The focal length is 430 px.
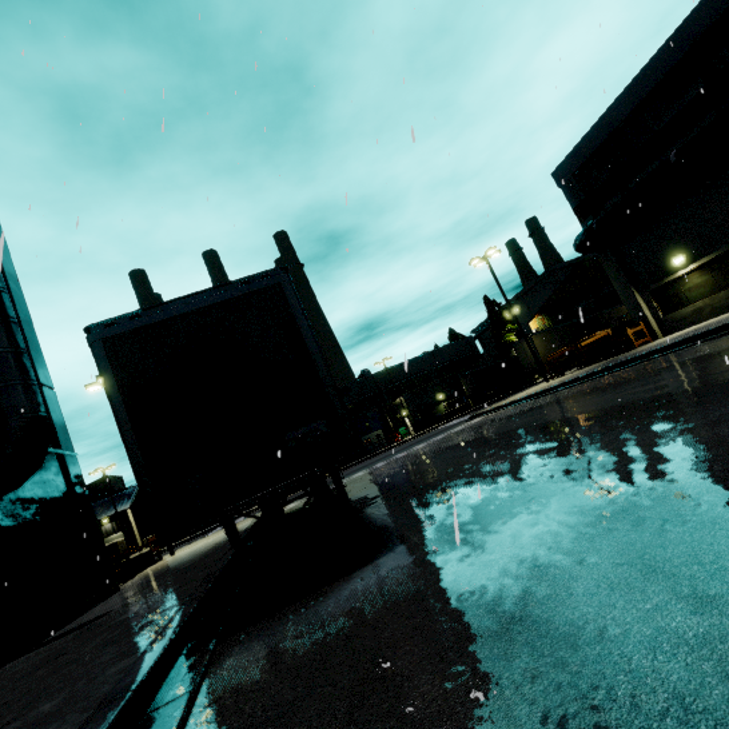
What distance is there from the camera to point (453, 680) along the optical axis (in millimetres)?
2195

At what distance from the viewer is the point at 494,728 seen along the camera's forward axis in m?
1.75

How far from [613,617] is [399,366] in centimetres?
5957

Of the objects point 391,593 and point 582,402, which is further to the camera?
point 582,402

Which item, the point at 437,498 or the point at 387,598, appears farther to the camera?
the point at 437,498

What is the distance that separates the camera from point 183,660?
439 cm

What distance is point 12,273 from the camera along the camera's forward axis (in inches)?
642

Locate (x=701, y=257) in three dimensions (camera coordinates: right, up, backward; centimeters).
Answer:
(1505, 474, -1858)

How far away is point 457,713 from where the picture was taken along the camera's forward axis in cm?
194

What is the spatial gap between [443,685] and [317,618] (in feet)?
7.18

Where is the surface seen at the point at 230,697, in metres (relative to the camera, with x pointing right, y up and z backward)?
(-1.01, -2.53, -3.20)

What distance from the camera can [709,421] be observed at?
15.3 ft

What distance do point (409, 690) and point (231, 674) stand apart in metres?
2.12

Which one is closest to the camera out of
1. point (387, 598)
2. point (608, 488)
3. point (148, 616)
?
point (387, 598)

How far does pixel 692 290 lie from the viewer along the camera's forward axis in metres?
19.5

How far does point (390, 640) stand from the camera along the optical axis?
2.95 meters

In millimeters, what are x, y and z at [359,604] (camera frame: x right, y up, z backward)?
(-35, -2241, -3923)

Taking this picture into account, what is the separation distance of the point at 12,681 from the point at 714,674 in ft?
29.1

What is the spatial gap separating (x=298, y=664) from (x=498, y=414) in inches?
826

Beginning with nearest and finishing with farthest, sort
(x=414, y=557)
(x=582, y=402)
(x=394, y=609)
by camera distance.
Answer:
(x=394, y=609)
(x=414, y=557)
(x=582, y=402)

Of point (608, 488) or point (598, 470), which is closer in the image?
point (608, 488)

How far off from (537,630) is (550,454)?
15.9 feet

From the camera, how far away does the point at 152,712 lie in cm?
340
